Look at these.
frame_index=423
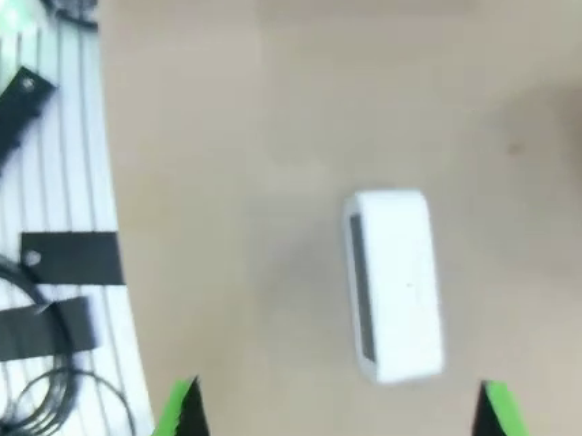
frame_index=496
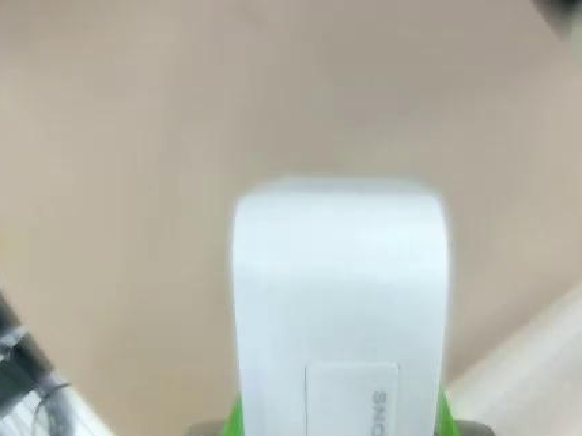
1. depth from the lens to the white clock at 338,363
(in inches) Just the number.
3.8
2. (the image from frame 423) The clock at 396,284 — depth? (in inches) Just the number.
12.8
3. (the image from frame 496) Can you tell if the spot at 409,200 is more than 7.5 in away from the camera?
nope
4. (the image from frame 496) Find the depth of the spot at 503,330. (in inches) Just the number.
16.4
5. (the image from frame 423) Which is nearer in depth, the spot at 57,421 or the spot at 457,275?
spot at 457,275
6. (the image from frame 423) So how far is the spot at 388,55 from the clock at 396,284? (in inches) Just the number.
8.6
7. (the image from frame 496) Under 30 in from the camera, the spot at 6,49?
yep
